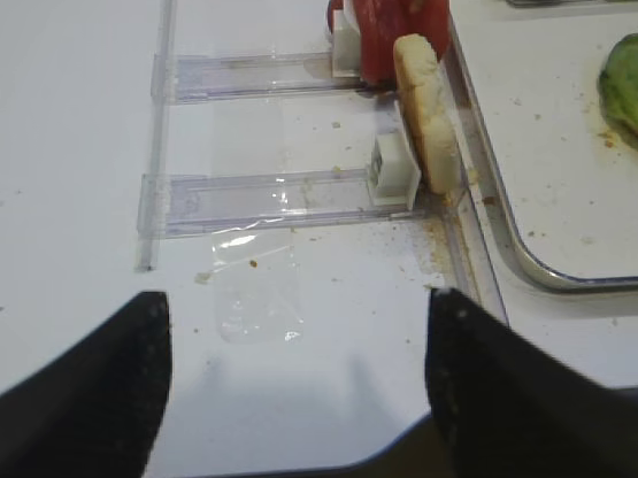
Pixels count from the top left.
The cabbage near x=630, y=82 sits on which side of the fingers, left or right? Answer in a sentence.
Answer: With respect to the fingers, the cabbage near x=630, y=82 is located on the right.
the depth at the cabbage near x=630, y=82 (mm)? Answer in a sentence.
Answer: Judging by eye, the cabbage near x=630, y=82 is 315 mm from the camera.
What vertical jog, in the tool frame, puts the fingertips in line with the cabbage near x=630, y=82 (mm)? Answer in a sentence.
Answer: The TCP, moving up or down in the tool frame to center on the cabbage near x=630, y=82, needs to go 16 mm up.
